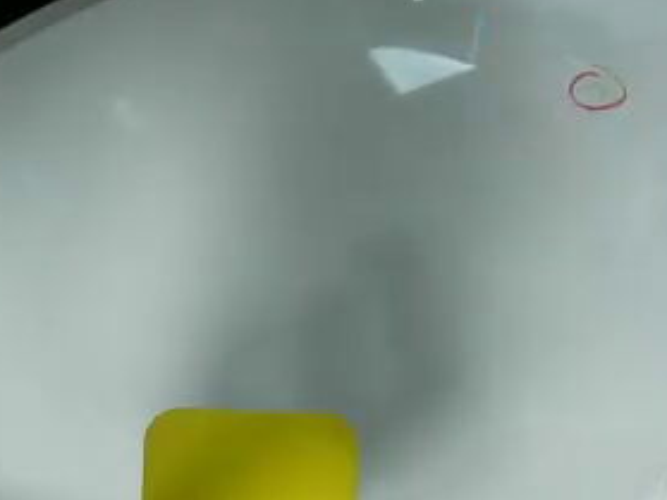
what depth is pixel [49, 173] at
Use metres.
0.177 m, roughly.
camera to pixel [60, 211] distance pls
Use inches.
About 6.8 in from the camera.
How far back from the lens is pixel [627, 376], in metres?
Approximately 0.198 m.
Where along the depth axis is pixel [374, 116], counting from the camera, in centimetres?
Looks like 20.7 cm.
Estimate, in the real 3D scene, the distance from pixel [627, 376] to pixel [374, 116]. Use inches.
Around 6.3 in.
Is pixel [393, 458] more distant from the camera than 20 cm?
no
